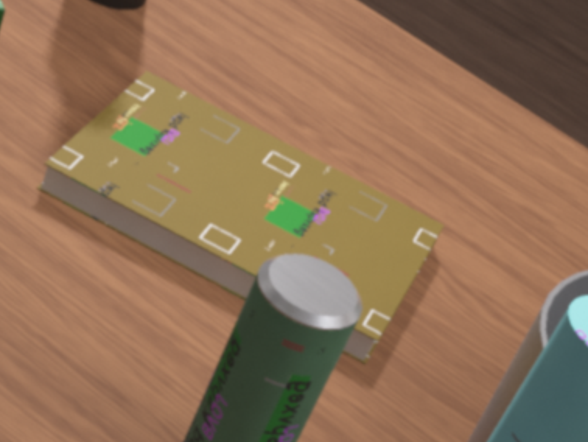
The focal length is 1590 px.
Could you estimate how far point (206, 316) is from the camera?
931 mm

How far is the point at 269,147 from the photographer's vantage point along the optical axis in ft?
3.507

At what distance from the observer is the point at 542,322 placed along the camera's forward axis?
83.6 centimetres

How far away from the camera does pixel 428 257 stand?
106.8 centimetres

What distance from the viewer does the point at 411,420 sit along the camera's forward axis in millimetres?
922

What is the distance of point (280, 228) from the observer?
3.268 feet
